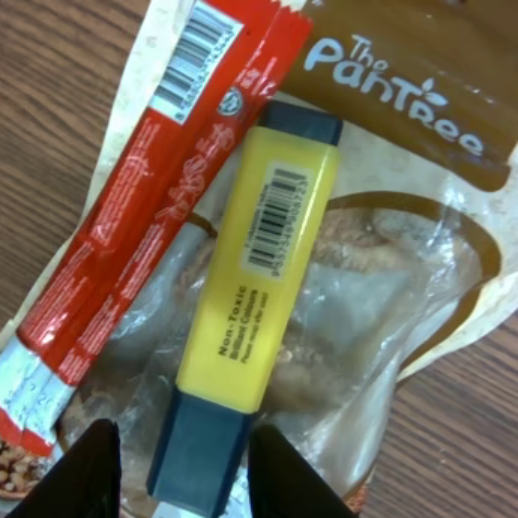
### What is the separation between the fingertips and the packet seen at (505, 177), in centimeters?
It measures 10.8 centimeters.

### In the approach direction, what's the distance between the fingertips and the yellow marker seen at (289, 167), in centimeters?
Around 5.1 centimeters forward.

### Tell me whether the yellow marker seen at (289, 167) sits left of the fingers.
No

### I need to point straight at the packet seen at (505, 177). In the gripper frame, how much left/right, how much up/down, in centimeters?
It's 8.3 centimeters right and 4.0 centimeters up.

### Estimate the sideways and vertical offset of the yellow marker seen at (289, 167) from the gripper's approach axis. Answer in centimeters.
Go 2.5 centimeters right and 4.3 centimeters up.

